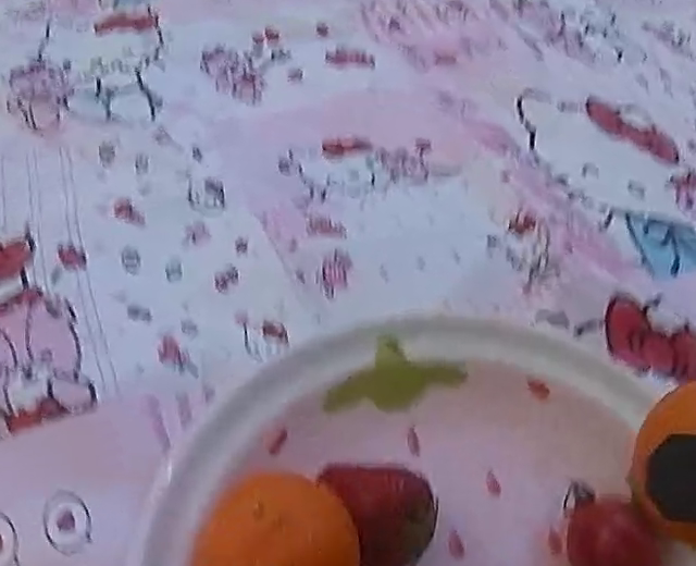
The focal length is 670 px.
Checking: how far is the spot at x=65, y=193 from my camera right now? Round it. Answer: Estimated at 11 inches.
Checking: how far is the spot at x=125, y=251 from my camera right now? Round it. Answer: Estimated at 10 inches.
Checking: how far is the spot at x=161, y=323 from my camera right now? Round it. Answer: Estimated at 9 inches.
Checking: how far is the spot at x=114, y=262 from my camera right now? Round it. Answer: Estimated at 10 inches.
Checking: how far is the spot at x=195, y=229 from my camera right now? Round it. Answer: Estimated at 10 inches.
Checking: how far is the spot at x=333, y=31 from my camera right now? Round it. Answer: Estimated at 15 inches.
